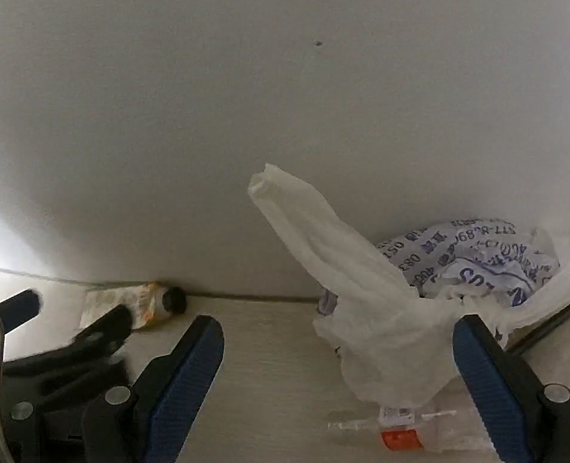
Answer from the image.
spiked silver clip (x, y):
Spiked silver clip not visible.
lens-to-point at 366,204 distance (cm):
17.9
farther item, the point at 343,426 vs the point at 472,374:
point at 343,426
tube position in the image:
143,302
